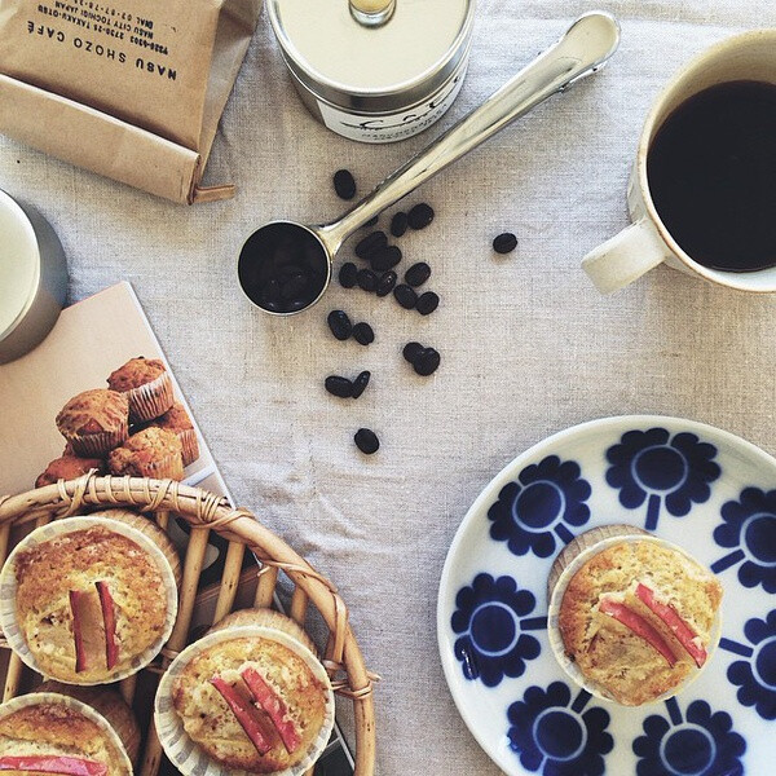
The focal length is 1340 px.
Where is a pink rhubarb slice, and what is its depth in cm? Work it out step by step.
Position in the image: (273, 709)
Edge pixels: (247, 668), (298, 748)
Size in pixels = sqrt((298 - 247)^2 + (748 - 668)^2) = 95 px
Real size ≈ 3.5 cm
Distance from the camera = focal length * real size / size in pixels = 1340 * 3.5 / 95 = 49.4 cm
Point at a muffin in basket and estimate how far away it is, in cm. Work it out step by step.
Position in the image: (246, 699)
Edge pixels: (158, 731), (325, 670)
Size in pixels = sqrt((325 - 158)^2 + (731 - 670)^2) = 178 px
Real size ≈ 6.7 cm
Distance from the camera = focal length * real size / size in pixels = 1340 * 6.7 / 178 = 50.4 cm
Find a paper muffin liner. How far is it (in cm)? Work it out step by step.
Position in the image: (568, 574)
Edge pixels: (582, 534), (653, 704)
Size in pixels = sqrt((653 - 582)^2 + (704 - 534)^2) = 184 px
Real size ≈ 7.1 cm
Distance from the camera = focal length * real size / size in pixels = 1340 * 7.1 / 184 = 51.7 cm
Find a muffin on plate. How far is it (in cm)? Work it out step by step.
Position in the image: (634, 618)
Edge pixels: (551, 636), (721, 599)
Size in pixels = sqrt((721 - 551)^2 + (636 - 599)^2) = 174 px
Real size ≈ 6.6 cm
Distance from the camera = focal length * real size / size in pixels = 1340 * 6.6 / 174 = 50.8 cm
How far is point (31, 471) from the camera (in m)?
0.57
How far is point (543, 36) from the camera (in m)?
0.56
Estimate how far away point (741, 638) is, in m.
0.55
